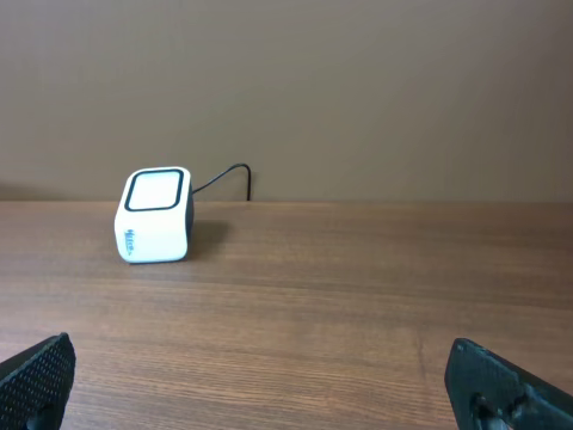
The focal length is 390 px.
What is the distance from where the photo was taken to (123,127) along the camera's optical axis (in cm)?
61.3

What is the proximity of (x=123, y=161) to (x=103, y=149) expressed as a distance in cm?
3.9

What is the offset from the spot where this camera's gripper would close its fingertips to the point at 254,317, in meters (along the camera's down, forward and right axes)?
(0.068, 0.293, -0.025)

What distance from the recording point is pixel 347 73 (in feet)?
1.782

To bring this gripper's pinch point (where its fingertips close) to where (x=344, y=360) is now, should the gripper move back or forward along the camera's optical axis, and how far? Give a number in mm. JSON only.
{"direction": "forward", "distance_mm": 241}

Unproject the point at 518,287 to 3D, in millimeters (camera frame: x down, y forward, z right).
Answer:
(76, 420, 242)

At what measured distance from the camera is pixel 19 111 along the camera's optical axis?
2.029ft

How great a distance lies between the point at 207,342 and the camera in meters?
0.358

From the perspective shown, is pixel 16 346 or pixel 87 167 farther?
pixel 87 167

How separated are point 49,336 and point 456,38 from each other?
0.590 metres

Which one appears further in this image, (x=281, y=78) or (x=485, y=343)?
(x=281, y=78)

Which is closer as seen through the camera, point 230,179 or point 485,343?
point 485,343

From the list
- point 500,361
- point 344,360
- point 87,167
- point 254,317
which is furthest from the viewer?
point 87,167

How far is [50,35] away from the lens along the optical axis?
55.6 centimetres

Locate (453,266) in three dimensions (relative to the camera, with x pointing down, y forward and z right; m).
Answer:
(0.060, 0.457, 0.190)

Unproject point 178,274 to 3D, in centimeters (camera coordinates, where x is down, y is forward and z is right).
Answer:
(7.1, 46.0, -13.1)

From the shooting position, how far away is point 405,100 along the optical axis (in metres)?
0.553

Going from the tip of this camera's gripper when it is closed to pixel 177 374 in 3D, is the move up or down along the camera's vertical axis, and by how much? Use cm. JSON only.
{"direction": "down", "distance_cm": 10.1}

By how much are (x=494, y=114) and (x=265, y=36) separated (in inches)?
13.13

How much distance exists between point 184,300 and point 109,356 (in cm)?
9.5

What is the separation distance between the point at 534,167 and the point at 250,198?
0.426m

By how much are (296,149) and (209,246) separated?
0.671 feet

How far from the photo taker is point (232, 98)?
0.575 m

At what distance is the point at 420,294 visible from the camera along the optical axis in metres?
0.413

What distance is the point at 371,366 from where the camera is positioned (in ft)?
1.079

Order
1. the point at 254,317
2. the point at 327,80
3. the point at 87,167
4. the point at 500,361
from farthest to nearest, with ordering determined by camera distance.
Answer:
the point at 87,167 > the point at 327,80 > the point at 254,317 > the point at 500,361

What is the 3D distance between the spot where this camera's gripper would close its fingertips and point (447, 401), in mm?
262
